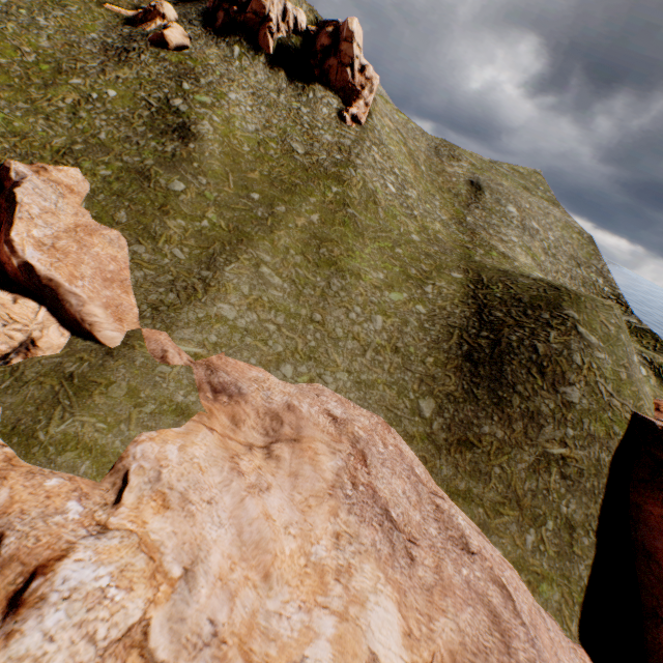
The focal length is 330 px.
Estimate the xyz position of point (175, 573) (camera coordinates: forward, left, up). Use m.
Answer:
(12.60, 5.93, -9.20)

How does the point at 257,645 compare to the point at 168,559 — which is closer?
the point at 257,645

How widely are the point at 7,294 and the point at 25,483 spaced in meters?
11.5

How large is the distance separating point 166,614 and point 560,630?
21.1 m

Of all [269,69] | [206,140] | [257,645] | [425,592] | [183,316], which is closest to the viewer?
[257,645]

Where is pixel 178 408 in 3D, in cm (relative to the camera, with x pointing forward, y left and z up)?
(1777, 819, -414)

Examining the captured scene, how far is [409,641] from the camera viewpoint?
13594 mm

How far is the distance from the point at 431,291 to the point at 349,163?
18492mm

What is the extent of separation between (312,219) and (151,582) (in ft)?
91.8

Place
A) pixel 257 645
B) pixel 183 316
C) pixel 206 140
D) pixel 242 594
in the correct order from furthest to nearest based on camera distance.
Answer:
pixel 206 140 > pixel 183 316 > pixel 242 594 > pixel 257 645

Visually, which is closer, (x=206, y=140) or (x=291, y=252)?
(x=291, y=252)

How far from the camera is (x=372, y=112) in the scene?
1871 inches

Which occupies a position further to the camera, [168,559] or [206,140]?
[206,140]

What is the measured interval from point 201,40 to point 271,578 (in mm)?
53935

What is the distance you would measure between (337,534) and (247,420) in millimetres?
7398

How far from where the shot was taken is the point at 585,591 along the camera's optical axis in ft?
65.9

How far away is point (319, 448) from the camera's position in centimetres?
1836

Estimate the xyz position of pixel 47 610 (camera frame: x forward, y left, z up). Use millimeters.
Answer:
(10086, 8652, -8494)

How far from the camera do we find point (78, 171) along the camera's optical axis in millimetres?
26578

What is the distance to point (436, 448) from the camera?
22.0m

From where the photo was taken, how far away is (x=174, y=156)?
97.9 ft

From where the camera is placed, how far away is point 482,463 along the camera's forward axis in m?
21.8

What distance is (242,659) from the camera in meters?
11.4
